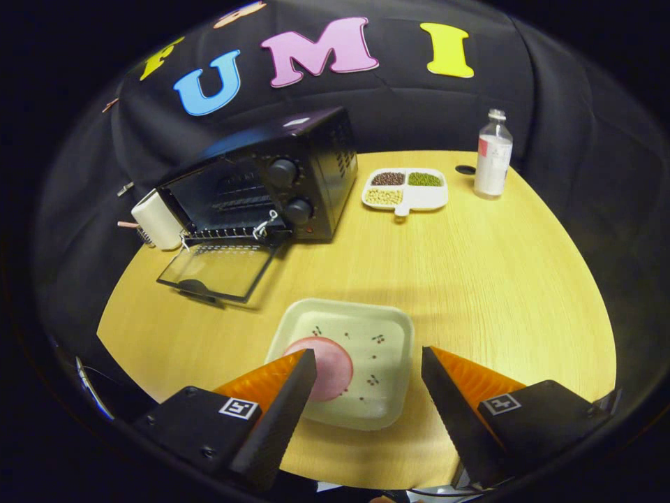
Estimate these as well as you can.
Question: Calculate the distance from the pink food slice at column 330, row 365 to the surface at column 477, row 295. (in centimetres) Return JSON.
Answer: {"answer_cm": 19}

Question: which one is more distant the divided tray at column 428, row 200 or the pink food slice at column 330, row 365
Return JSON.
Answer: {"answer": "divided tray"}

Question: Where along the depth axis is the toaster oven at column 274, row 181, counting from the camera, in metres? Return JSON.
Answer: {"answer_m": 0.26}

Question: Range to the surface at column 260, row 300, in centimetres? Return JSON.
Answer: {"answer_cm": 31}

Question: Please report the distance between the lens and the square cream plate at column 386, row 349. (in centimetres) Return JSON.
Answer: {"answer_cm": 21}

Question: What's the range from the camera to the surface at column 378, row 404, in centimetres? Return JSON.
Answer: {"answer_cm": 17}

